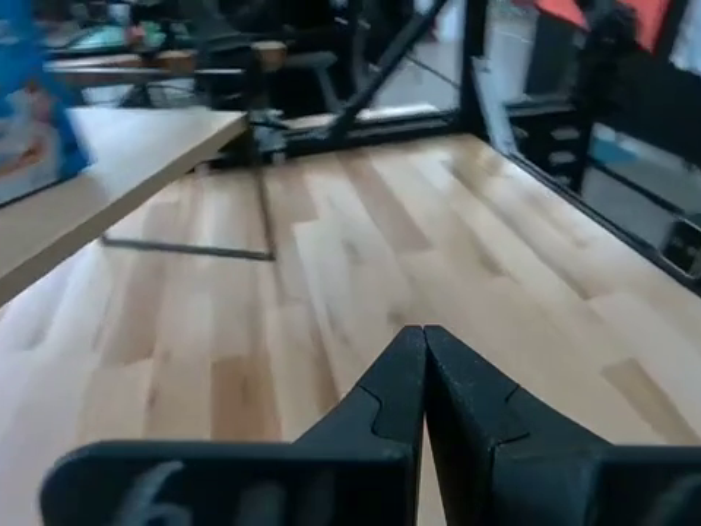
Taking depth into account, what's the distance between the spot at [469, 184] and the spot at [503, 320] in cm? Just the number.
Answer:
26.3
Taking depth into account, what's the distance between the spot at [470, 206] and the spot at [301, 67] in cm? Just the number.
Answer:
160.1
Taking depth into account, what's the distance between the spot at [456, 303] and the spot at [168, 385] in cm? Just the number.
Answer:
23.8
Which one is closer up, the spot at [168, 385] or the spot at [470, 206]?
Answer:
spot at [168, 385]
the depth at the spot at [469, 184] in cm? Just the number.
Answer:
59.8
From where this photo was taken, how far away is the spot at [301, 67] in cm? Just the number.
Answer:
193.6
